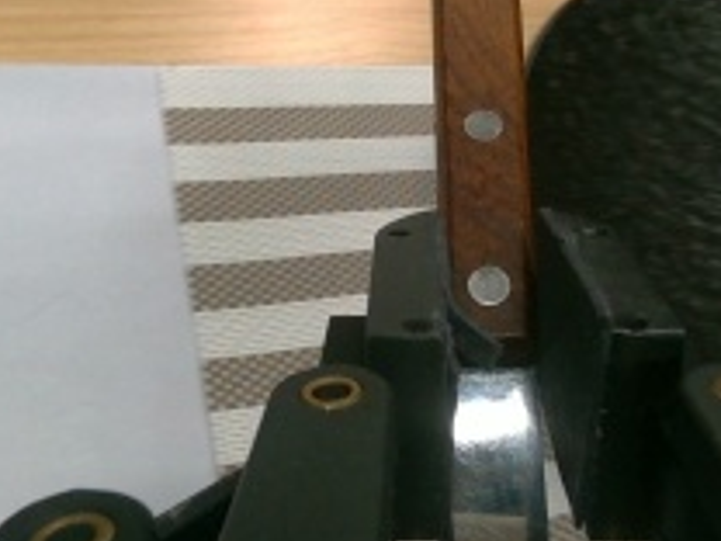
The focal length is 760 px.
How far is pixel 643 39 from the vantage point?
215 mm

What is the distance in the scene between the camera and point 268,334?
6.47 inches

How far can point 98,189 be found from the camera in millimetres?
174

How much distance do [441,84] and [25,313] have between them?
0.327 ft

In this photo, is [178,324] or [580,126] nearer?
[178,324]

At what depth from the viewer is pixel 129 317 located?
16.0 cm

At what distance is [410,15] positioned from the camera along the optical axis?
0.844 feet

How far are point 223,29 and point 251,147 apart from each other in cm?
6.8

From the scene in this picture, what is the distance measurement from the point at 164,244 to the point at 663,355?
4.86 inches

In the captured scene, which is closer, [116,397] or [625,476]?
[625,476]

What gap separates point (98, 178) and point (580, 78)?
0.124 m

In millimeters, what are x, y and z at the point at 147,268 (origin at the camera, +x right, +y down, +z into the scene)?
(-46, 0, 167)

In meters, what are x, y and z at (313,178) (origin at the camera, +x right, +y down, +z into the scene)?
(-0.011, -0.023, 0.188)

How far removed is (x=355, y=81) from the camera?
20.7 centimetres

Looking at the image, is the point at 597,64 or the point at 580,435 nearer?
the point at 580,435

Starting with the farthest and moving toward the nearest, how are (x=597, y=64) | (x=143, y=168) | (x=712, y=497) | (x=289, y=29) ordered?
1. (x=289, y=29)
2. (x=597, y=64)
3. (x=143, y=168)
4. (x=712, y=497)

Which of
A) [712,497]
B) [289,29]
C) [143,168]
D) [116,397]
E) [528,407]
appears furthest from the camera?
[289,29]

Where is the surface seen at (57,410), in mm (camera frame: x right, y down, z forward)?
(-58, 27, 148)

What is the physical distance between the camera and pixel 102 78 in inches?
7.48

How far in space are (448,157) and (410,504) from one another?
0.046 m

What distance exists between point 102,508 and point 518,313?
0.051m

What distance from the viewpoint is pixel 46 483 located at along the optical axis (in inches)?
5.56

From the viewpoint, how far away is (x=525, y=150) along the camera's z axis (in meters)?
0.100
